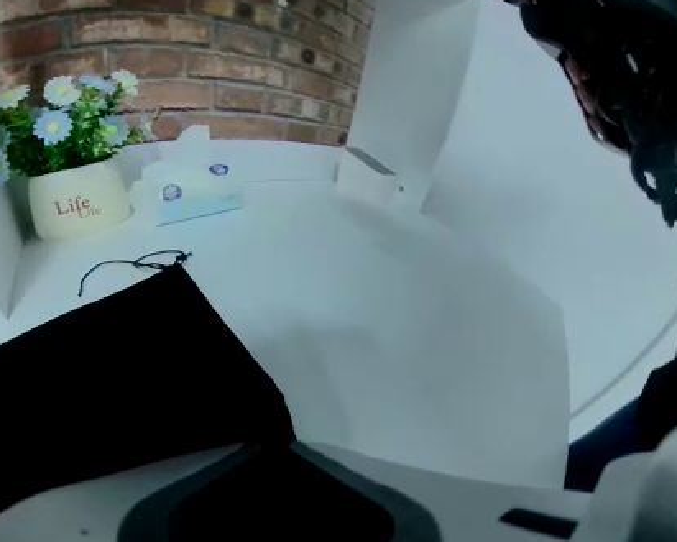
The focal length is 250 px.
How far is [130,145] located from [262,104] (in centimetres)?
30.6

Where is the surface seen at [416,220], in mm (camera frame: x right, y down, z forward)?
(161, -104, 529)

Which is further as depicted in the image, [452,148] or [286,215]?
[452,148]

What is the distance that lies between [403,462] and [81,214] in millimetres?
373

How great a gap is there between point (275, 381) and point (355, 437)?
58 mm

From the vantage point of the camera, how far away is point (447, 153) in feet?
1.76

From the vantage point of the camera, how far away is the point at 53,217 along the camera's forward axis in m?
0.16

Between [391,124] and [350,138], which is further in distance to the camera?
[350,138]

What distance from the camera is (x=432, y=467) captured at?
0.422ft

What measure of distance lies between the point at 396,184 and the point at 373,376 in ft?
1.70

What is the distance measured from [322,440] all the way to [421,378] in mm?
91

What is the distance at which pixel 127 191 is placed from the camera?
0.24 meters

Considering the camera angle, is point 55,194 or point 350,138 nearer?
point 55,194

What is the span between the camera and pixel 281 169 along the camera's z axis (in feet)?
1.66

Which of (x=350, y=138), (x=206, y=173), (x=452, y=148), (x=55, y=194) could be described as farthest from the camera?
(x=350, y=138)

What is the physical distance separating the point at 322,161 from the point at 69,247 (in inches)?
21.39

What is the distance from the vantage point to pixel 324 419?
12.5 cm

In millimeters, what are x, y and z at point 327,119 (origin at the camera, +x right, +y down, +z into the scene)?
(-13, -414, 653)

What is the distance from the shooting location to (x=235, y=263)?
0.23 m

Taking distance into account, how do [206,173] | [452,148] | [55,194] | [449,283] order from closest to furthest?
1. [55,194]
2. [206,173]
3. [449,283]
4. [452,148]

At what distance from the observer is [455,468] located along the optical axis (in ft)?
0.40

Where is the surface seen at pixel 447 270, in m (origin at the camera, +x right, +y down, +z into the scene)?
(0.158, -0.004, 0.364)

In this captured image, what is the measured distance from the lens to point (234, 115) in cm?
45.5
